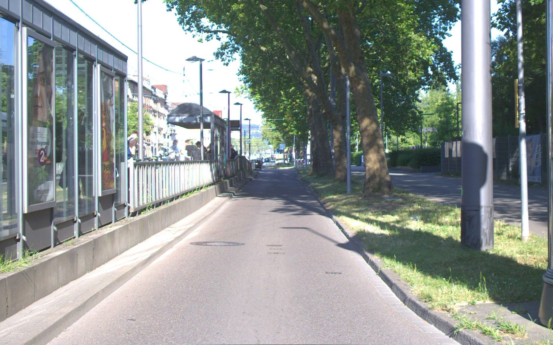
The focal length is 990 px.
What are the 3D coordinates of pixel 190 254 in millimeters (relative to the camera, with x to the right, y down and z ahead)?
(-1378, 1395, 16133)

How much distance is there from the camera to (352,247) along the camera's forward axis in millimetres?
18292

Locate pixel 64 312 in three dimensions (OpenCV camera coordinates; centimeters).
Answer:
(-194, 133, 915)

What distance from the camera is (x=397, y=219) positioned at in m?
23.5

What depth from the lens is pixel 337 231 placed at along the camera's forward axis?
22.1 m

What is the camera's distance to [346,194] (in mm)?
35362

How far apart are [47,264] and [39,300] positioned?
1.53 feet

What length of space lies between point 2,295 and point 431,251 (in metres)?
9.11

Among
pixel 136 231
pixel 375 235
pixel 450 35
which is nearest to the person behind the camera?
pixel 136 231

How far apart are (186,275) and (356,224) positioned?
32.3 feet

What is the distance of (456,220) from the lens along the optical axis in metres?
21.5

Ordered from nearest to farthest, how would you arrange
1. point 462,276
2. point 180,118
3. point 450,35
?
point 462,276 → point 180,118 → point 450,35

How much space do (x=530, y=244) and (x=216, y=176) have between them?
19.4 m

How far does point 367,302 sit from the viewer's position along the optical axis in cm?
1115

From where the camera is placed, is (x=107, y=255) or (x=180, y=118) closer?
(x=107, y=255)

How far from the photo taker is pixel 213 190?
101 ft

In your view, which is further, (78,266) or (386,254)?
(386,254)

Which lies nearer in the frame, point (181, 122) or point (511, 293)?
point (511, 293)

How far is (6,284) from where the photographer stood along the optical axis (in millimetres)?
8367

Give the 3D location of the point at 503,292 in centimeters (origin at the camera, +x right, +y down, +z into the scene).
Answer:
(243, 131, 1046)

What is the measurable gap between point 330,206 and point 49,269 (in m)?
23.2

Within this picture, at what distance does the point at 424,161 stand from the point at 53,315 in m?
59.2

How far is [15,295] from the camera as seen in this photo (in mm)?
8659
